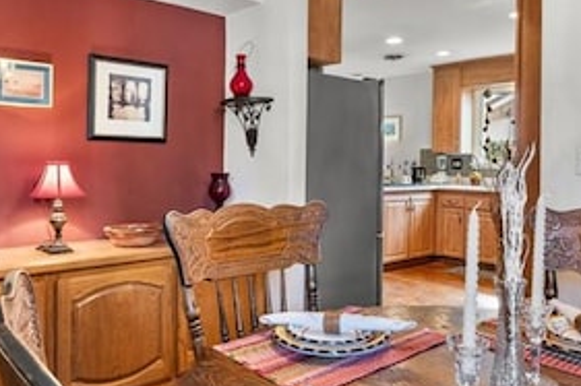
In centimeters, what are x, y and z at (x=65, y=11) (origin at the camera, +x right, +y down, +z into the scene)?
(-117, -95, 275)

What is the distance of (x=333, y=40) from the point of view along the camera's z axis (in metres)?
3.40

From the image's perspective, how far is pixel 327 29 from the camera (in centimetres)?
337

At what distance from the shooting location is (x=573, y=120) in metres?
2.24

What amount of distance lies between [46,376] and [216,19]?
3.19 metres

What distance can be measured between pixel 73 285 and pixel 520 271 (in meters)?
1.95

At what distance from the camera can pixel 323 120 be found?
3318 millimetres

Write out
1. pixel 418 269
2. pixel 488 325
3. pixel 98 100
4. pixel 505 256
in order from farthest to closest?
pixel 418 269, pixel 98 100, pixel 488 325, pixel 505 256

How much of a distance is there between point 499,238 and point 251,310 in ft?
2.52

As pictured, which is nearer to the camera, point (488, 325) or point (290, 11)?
point (488, 325)

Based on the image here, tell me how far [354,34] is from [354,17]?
2.08 feet

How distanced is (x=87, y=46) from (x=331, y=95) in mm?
1448

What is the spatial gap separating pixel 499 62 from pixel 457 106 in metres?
0.76

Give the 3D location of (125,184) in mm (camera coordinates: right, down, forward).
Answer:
(-931, -58, 3048)

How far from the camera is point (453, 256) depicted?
614 cm

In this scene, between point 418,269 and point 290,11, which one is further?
point 418,269

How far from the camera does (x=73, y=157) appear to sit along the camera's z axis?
2.83 m

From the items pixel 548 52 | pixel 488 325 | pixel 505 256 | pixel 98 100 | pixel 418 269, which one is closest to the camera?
pixel 505 256

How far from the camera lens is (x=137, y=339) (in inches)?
101

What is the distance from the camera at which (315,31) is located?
10.8ft

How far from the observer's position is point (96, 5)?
9.35 ft

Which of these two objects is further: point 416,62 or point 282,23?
point 416,62

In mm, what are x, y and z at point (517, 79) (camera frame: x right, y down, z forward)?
(1329, -674, 3097)
